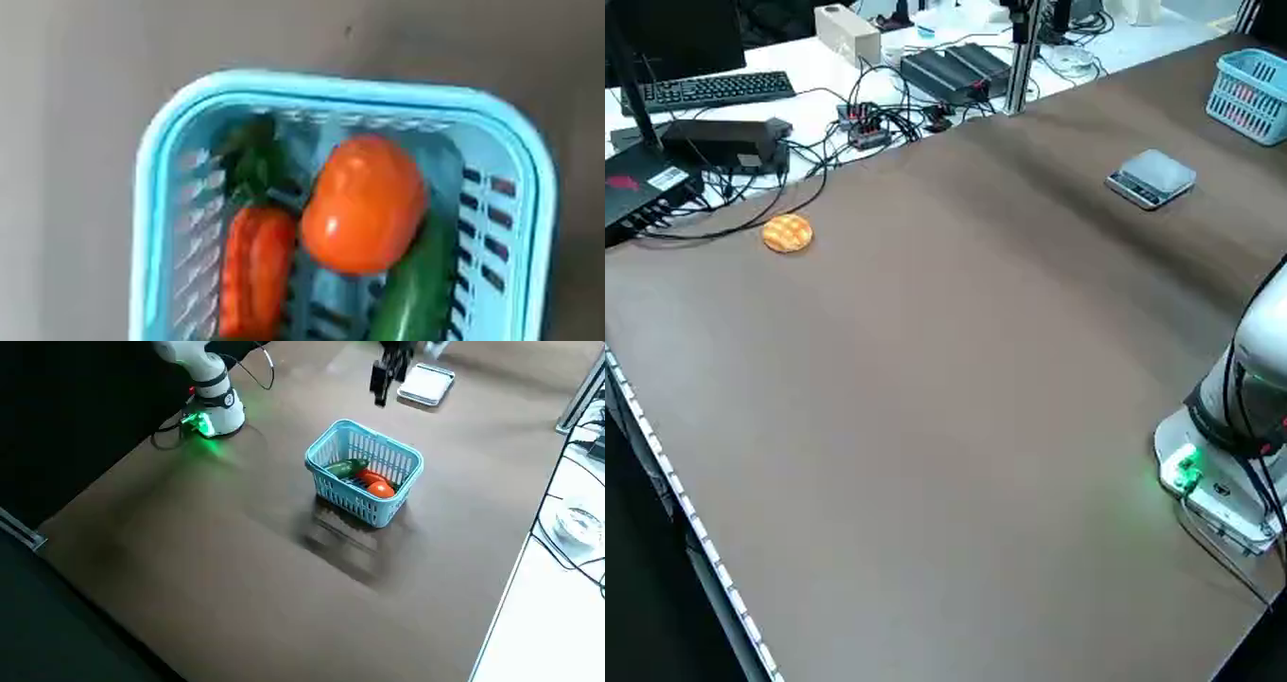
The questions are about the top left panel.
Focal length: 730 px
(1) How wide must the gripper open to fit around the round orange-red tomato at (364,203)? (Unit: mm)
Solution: 68 mm
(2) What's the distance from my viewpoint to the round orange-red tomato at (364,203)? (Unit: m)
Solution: 0.419 m
